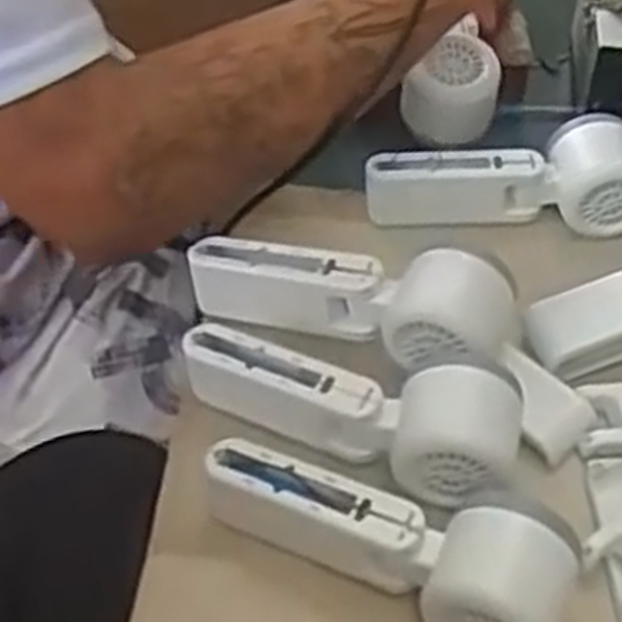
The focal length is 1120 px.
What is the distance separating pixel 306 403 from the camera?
0.549m

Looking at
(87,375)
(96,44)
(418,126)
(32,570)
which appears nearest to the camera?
(96,44)

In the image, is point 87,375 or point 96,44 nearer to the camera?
point 96,44

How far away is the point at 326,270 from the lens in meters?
0.580

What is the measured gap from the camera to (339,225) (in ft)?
2.206

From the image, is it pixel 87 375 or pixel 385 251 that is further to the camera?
pixel 87 375

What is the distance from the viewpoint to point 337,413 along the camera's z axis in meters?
0.537

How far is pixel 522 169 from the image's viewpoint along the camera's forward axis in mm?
646

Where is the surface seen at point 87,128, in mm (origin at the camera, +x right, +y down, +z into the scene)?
(-107, -88, 546)

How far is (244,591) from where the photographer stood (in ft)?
1.726

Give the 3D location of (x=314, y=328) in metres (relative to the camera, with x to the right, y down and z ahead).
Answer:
(0.002, 0.009, 0.596)

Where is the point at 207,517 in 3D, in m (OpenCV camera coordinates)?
(-0.047, 0.095, 0.542)

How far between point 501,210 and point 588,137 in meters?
0.067

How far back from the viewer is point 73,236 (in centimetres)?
59.2

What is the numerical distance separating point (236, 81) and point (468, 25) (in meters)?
0.205

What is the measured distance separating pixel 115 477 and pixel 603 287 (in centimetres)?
28.4

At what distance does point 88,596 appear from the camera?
61.2cm

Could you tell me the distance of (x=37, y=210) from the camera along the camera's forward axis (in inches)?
22.90

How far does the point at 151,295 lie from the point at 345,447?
331 millimetres

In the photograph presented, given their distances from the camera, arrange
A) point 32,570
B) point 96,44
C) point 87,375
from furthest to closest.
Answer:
1. point 87,375
2. point 32,570
3. point 96,44

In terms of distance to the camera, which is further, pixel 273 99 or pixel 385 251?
pixel 385 251

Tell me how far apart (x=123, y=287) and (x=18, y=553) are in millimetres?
256

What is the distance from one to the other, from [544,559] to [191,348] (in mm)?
199
